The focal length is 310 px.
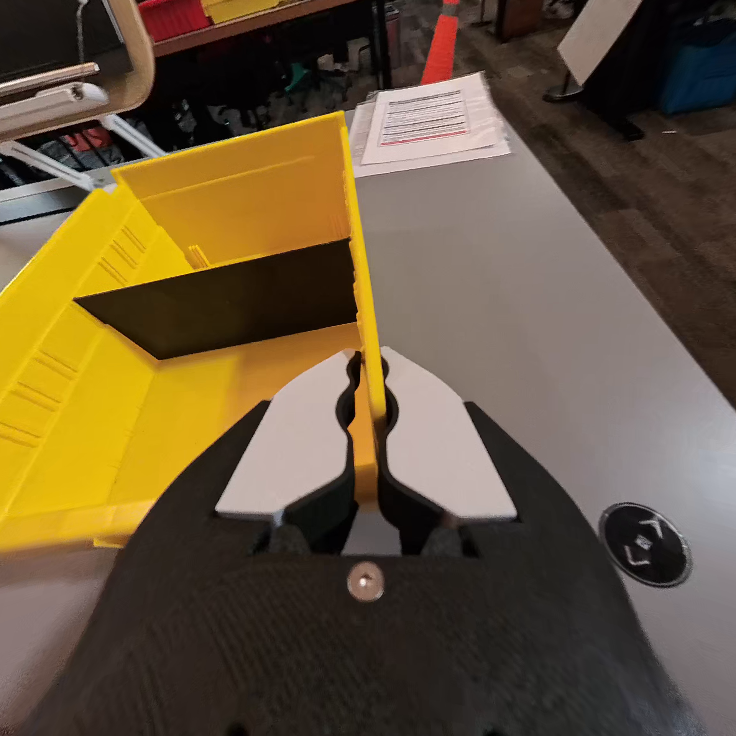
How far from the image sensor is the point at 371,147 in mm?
451

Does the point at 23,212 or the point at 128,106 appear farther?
the point at 23,212

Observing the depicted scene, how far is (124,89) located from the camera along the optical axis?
32.2 centimetres

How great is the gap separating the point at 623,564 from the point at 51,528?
0.867ft

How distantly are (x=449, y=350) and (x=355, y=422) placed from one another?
0.088 metres

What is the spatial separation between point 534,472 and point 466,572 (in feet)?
0.111

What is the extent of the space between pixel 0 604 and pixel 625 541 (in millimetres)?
345

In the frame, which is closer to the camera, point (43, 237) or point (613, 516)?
point (613, 516)

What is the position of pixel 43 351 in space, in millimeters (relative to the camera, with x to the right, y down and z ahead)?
(-194, -10, 185)

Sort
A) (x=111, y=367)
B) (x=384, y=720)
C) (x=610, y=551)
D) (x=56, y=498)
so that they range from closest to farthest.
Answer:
(x=384, y=720) < (x=610, y=551) < (x=56, y=498) < (x=111, y=367)

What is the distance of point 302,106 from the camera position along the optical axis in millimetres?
2909

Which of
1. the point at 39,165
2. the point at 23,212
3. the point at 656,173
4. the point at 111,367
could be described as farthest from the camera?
the point at 656,173

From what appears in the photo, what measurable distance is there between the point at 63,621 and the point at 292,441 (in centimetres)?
21.1

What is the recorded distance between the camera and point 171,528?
6.1 centimetres

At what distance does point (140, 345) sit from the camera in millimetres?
247

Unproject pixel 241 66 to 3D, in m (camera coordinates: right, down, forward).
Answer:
(-0.592, -1.408, 1.442)

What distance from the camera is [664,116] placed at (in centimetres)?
174.1

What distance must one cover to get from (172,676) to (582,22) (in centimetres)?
285.3

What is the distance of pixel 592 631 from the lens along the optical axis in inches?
1.91

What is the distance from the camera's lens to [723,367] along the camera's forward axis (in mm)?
906

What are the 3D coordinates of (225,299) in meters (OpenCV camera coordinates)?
(-0.102, -0.049, 0.220)

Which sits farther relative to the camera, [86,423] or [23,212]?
[23,212]

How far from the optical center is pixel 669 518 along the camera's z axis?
0.491 feet
